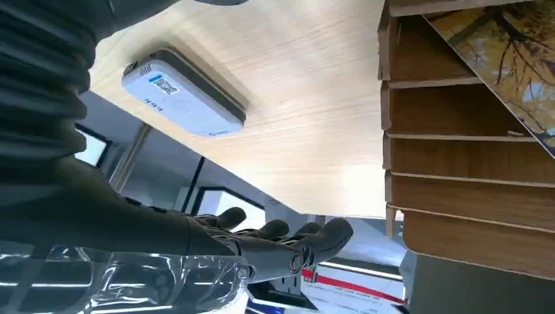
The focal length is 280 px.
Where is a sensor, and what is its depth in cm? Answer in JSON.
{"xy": [184, 98], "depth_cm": 28.7}
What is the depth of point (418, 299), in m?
0.25
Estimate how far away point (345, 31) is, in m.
0.20
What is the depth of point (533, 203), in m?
0.15
